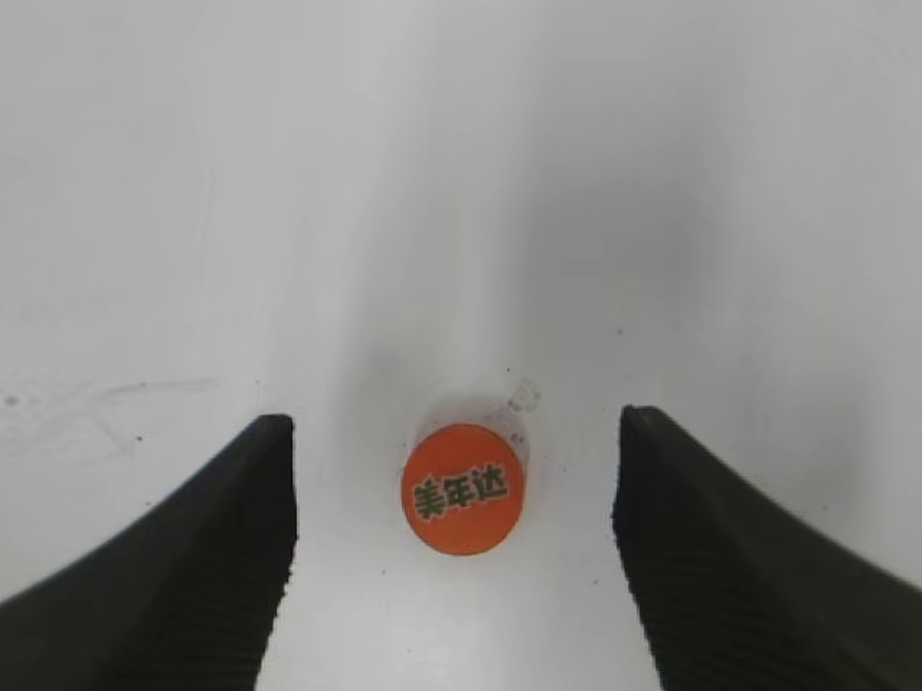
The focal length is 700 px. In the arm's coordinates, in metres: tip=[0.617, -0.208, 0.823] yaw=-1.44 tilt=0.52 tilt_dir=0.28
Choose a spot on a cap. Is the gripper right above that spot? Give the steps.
Cap: pixel (458, 490)
Spot straight below the gripper: (467, 448)
Gap right in the picture ≈ -0.001 m
Gap up in the picture ≈ -0.009 m
Picture right, in the arm's axes = (cos(yaw), sin(yaw)) = (cos(-1.44), sin(-1.44)) = (0.130, -0.991)
Picture up, in the arm's axes = (-sin(yaw), cos(yaw)) = (0.991, 0.130)
Move = gap right · picture right + gap up · picture up = -0.001 · (0.130, -0.991) + (-0.009) · (0.991, 0.130) = (-0.009, 0.000) m
Goal = tip + move = (0.617, -0.208) + (-0.009, 0.000) = (0.608, -0.208) m
Distance to move = √((-0.009)² + 0.000²) = 0.009 m
Lined up (within 0.02 m)? 0.009 < 0.02, so yes
